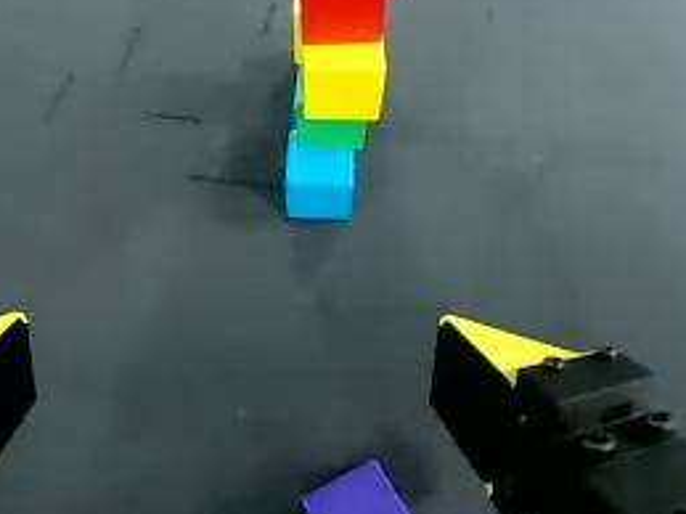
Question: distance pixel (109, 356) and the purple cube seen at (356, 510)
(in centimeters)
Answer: 12.6

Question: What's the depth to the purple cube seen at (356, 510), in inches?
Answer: 7.4

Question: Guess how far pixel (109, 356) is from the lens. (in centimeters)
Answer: 23.2

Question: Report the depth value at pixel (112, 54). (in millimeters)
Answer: 310

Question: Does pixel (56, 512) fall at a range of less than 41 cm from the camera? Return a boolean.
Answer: True

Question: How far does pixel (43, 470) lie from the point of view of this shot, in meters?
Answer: 0.206

